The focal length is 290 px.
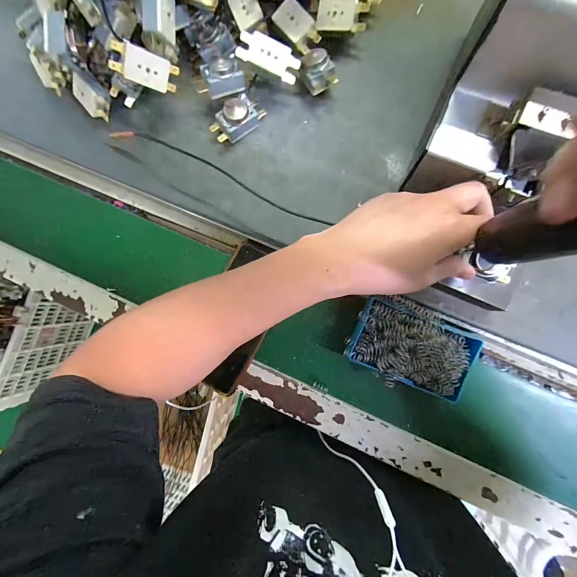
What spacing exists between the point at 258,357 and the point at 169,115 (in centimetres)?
29.5

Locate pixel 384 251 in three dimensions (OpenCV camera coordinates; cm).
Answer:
(6.6, -2.5, 20.0)

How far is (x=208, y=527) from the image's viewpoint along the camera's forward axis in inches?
8.27

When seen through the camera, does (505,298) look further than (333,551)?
Yes

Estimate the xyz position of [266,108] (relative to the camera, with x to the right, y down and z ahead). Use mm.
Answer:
(-24, -197, 321)

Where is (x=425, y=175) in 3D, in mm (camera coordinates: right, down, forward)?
(114, -95, 245)

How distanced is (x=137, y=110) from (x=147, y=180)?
82mm

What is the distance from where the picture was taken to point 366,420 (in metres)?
0.32

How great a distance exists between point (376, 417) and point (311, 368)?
0.283 feet

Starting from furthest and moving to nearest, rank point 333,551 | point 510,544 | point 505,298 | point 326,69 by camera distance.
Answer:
point 510,544, point 326,69, point 505,298, point 333,551

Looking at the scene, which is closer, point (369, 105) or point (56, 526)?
point (56, 526)

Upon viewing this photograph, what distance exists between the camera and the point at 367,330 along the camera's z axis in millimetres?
299

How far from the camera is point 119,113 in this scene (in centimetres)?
33.4

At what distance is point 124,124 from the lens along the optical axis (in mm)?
337

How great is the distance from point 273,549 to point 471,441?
0.31m

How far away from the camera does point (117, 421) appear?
0.20m

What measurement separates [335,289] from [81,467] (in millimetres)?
189

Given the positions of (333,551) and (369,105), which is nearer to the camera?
(333,551)

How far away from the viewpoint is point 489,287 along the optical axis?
261 millimetres

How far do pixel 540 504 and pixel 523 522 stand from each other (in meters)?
0.03

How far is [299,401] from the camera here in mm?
329

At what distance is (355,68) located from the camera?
0.31 metres

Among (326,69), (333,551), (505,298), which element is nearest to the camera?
(333,551)
